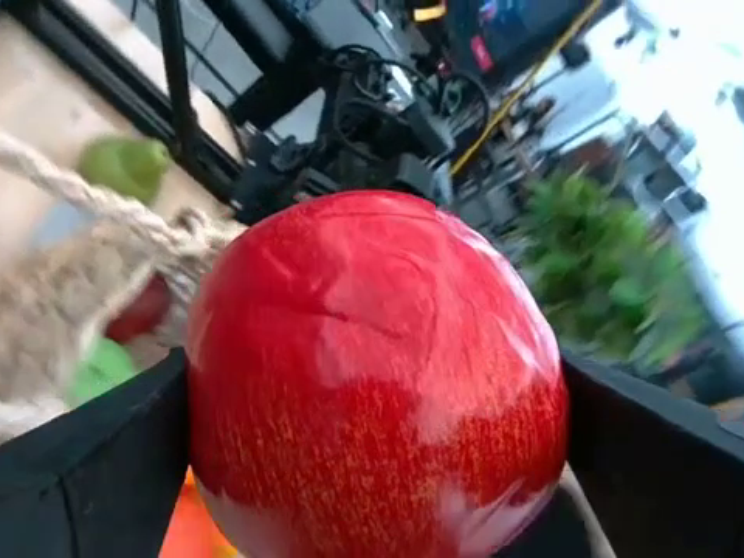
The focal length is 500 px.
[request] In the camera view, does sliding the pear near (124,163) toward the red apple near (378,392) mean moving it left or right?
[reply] right
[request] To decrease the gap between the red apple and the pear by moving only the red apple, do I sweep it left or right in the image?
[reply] left
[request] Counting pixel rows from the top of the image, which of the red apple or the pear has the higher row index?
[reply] the red apple
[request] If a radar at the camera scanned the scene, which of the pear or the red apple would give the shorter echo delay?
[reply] the red apple
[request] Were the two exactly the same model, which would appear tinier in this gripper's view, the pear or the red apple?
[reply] the pear
